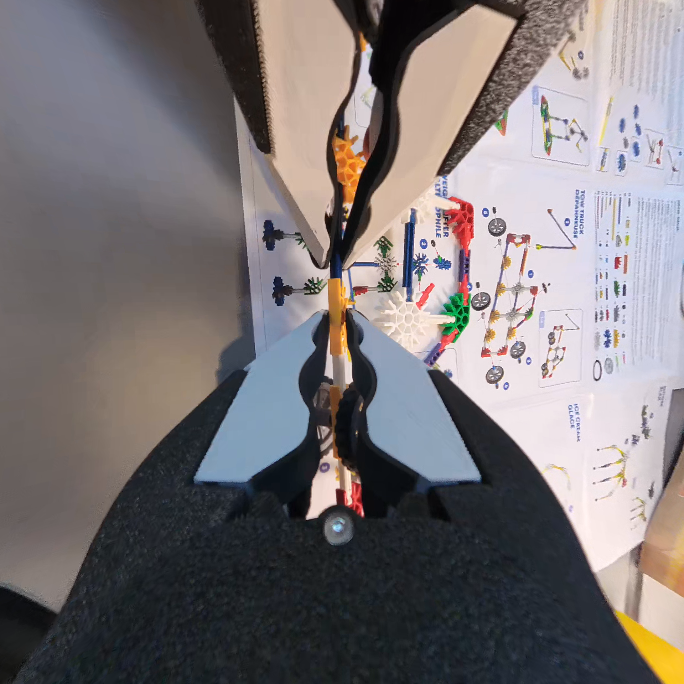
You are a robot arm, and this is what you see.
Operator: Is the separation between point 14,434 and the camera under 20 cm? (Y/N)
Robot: Y
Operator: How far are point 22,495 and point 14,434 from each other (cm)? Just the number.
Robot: 2.8
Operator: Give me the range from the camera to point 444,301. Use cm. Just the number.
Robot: 20.5
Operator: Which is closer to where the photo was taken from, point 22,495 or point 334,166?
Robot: point 334,166
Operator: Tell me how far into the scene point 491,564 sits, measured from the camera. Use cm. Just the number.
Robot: 4.7
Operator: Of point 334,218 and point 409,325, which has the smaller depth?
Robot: point 334,218
